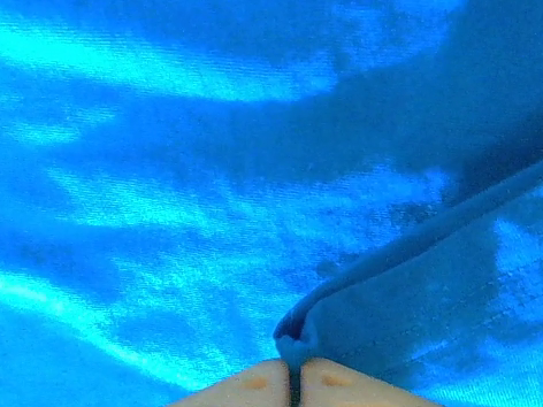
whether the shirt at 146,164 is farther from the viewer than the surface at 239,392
Yes.

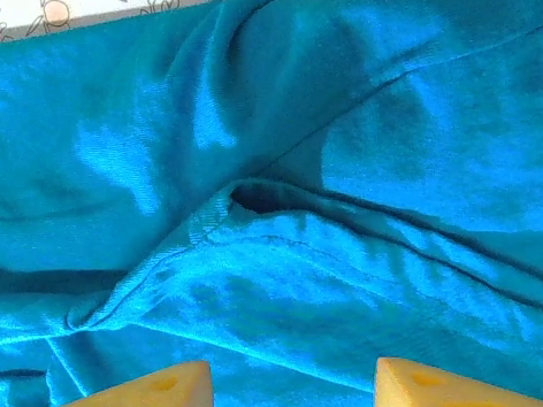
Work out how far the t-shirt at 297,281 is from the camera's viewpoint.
146 millimeters.

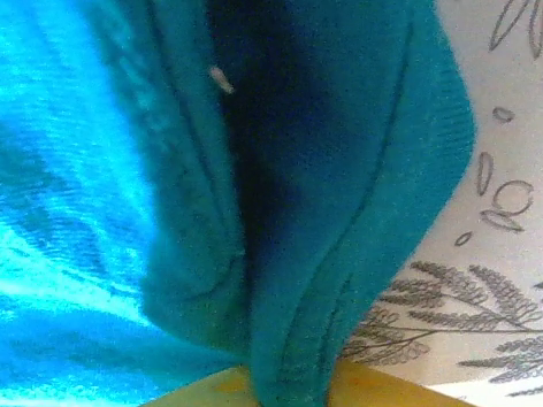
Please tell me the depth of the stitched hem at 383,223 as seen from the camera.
66 millimeters.

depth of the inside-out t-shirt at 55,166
70 millimeters.

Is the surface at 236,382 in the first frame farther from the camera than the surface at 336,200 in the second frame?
No.

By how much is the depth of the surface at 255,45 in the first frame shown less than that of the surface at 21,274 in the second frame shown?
66 millimeters.

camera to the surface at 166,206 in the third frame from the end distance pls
107 millimeters.

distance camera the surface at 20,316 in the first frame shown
120 millimeters.

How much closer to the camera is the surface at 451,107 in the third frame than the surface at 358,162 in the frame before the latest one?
75 millimeters.

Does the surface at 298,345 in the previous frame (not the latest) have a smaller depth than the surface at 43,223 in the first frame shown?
No.

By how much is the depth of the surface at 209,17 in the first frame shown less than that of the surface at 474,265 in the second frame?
36 millimeters.

